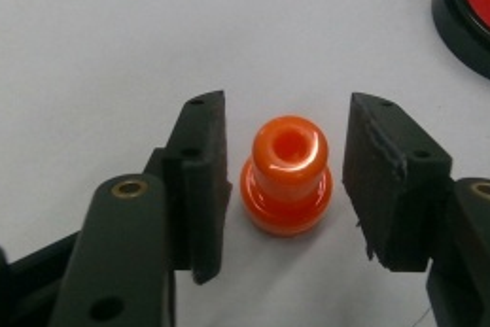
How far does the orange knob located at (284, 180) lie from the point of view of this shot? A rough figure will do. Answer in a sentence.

The orange knob located at (284, 180) is at a depth of 9 cm.

